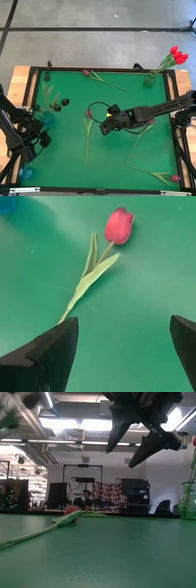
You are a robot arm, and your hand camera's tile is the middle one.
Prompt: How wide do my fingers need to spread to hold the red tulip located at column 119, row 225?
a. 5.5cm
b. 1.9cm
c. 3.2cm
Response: c. 3.2cm

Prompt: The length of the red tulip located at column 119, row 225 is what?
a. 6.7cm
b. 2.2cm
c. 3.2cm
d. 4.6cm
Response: d. 4.6cm

